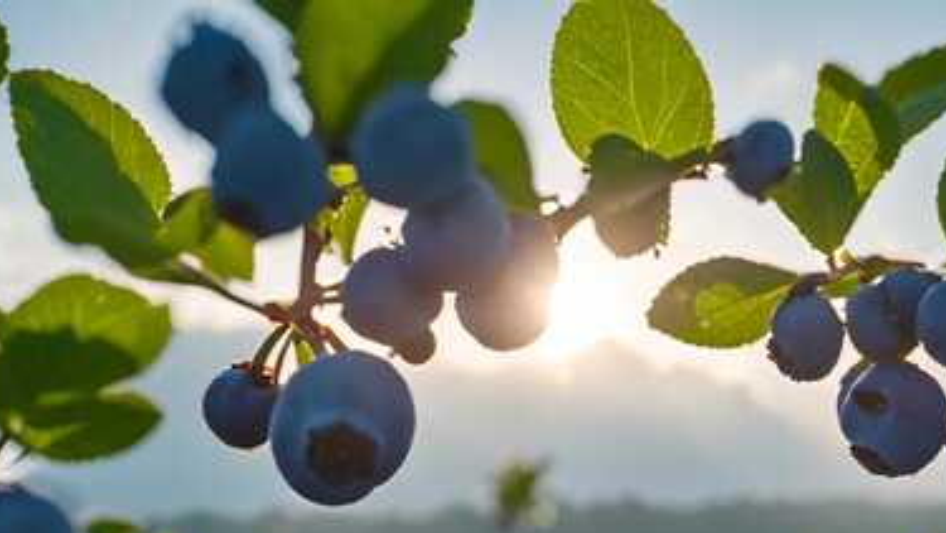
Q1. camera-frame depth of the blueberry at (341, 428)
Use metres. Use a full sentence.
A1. The blueberry at (341, 428) appears at a camera distance of 0.226 m.

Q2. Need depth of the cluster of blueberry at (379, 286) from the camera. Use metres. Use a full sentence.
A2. Along the camera's viewing axis, the cluster of blueberry at (379, 286) is 0.233 m out.

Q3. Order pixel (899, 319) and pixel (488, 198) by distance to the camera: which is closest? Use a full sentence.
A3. Between pixel (899, 319) and pixel (488, 198), the one more in the foreground is pixel (488, 198).

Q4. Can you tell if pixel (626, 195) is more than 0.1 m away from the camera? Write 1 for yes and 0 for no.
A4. 1

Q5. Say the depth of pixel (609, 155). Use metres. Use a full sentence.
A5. The depth at pixel (609, 155) is 0.235 m.

